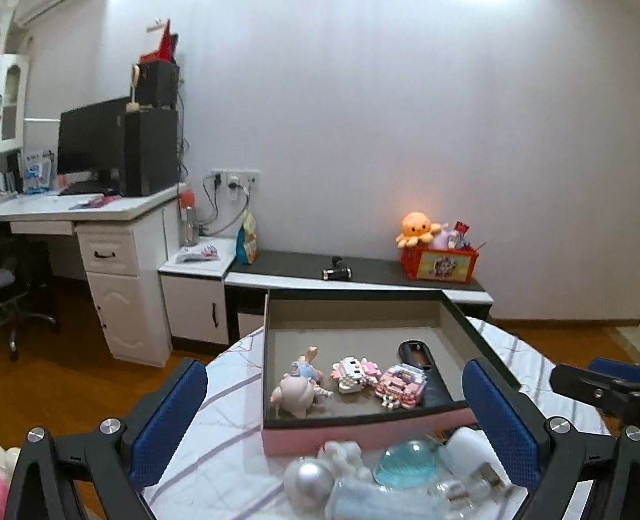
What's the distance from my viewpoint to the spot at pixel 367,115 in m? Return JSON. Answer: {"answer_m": 1.30}
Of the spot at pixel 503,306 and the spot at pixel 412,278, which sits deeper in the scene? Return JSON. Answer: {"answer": "spot at pixel 503,306"}
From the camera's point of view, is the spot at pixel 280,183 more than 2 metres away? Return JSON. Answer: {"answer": false}
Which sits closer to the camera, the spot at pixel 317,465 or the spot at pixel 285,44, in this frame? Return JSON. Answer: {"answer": "spot at pixel 317,465"}
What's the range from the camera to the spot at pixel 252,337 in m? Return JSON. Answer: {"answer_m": 0.43}
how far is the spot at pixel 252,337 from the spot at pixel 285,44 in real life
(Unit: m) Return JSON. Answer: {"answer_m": 1.34}
